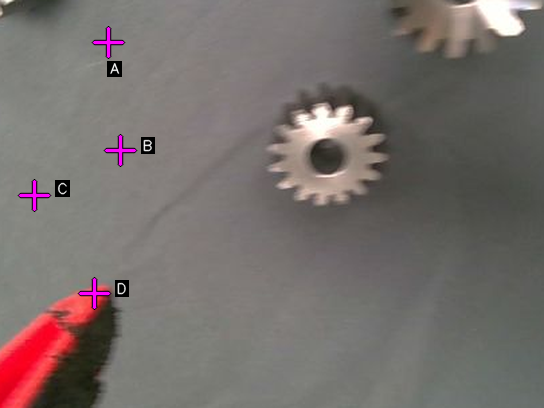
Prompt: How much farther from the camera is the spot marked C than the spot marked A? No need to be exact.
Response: 41 mm.

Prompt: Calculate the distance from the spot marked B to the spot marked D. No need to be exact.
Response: 139 mm.

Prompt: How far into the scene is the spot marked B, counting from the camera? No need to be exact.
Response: 222 mm.

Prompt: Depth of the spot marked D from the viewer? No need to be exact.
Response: 93 mm.

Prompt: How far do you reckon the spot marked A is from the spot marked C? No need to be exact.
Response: 84 mm.

